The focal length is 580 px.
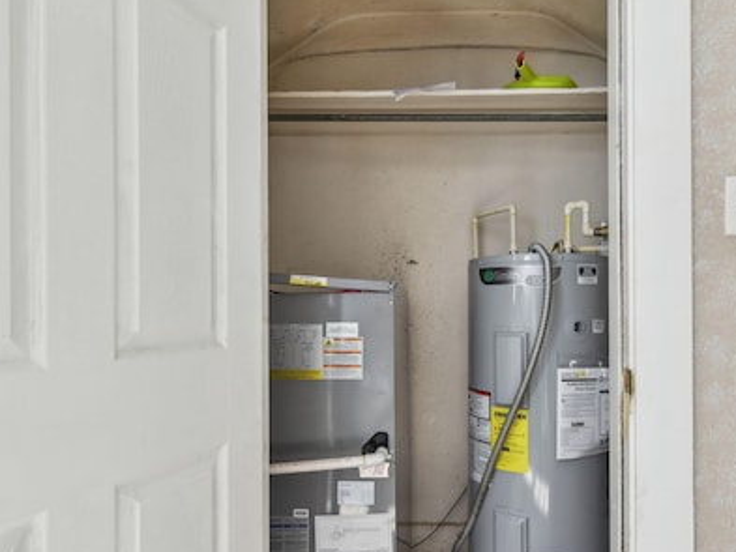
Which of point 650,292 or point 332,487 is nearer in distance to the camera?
point 650,292

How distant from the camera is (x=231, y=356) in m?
1.05

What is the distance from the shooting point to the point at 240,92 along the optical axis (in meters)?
1.11

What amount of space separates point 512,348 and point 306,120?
46.4 inches

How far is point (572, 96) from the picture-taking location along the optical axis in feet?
6.12

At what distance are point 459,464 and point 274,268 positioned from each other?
3.56 feet

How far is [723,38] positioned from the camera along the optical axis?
1.07m

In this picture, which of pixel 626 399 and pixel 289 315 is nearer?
pixel 626 399

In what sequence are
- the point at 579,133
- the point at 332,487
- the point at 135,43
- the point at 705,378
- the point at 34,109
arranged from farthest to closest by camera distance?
1. the point at 579,133
2. the point at 332,487
3. the point at 705,378
4. the point at 135,43
5. the point at 34,109

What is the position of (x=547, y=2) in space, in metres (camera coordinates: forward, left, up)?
(2.21, -0.69, 1.04)

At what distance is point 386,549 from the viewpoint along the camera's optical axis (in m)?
1.60

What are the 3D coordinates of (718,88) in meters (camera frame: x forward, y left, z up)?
(1.06, -0.68, 0.36)

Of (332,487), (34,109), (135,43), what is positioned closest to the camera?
(34,109)

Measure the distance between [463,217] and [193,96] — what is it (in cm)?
149

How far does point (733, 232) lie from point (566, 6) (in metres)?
1.49

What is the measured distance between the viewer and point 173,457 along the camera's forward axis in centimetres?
89

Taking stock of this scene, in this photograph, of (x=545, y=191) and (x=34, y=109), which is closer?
(x=34, y=109)

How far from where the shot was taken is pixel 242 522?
3.48 feet

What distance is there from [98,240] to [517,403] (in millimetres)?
1279

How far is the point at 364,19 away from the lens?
2.39m

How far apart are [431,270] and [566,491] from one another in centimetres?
102

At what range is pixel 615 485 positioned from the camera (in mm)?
1146

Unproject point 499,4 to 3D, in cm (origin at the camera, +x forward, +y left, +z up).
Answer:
(227, -52, 104)
